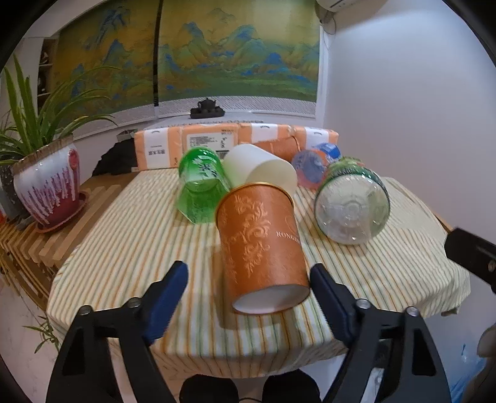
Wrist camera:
Q: Which of the two, the orange cup or the striped tabletop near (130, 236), is further from the camera?
A: the striped tabletop
Q: Estimate, in the real 3D scene, the distance from the striped tabletop to the orange cup near (263, 245).
A: 0.170 m
Q: Would a 0.1 m slot accommodate the orange cup widthwise?
A: yes
